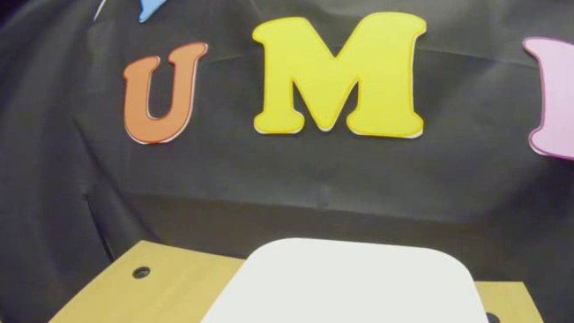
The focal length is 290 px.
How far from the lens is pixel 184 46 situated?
65.1cm

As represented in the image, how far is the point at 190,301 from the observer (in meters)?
0.538

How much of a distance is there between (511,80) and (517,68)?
0.115 feet

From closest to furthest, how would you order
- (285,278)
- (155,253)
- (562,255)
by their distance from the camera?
(285,278) → (562,255) → (155,253)

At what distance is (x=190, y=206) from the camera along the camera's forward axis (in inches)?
28.32

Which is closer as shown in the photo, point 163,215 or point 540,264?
point 540,264

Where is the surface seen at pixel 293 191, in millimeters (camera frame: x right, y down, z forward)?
(13, 75, 613)

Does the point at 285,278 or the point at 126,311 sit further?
the point at 126,311

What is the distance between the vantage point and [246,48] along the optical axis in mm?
596

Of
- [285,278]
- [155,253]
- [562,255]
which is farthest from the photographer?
[155,253]

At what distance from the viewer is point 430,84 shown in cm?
46.1

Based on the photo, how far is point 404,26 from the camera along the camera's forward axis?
1.490ft

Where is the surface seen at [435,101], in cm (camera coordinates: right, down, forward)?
(26.4, -14.1, 46.5)

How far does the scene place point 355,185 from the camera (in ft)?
1.836

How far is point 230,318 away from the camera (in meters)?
0.168

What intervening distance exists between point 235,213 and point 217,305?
503 mm

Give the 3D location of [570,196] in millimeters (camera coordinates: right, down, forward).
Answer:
(568, 33, 351)

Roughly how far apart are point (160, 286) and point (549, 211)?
3.067 ft

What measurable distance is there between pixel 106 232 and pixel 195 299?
1.997 ft

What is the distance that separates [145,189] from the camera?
2.508 feet

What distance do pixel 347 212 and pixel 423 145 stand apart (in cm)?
22.4

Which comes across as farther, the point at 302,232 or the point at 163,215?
the point at 163,215

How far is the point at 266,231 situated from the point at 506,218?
1.808ft
